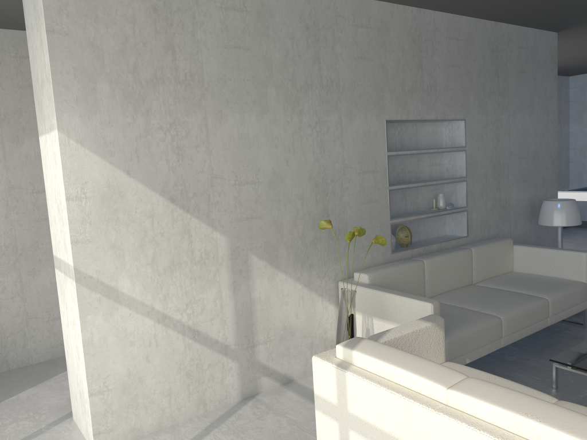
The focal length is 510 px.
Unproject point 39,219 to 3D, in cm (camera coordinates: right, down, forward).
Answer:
(-194, 0, 388)

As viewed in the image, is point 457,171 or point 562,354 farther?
point 457,171

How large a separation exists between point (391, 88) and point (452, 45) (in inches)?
31.1

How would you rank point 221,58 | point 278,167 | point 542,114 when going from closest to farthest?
point 221,58, point 278,167, point 542,114

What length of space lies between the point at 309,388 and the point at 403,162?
1.95m

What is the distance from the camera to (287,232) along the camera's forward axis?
10.6 ft

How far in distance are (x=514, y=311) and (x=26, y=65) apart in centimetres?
386

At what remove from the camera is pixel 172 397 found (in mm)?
2838

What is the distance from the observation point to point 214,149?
9.50ft

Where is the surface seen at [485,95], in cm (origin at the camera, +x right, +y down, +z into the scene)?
(164, -107, 435)

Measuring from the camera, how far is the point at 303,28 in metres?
3.21

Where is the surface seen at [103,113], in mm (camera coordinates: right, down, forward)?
(-947, -533, 2533)

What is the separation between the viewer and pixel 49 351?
3973 mm

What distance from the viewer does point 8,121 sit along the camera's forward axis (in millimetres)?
3719

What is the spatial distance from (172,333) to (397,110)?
223 cm

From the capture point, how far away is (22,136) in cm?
378

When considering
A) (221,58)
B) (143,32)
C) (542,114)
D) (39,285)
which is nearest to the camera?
(143,32)

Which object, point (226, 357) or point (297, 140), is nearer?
point (226, 357)

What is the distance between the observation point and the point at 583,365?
2.84 meters

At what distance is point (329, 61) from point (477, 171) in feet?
5.84

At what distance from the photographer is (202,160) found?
286cm

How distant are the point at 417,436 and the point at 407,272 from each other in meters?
1.90
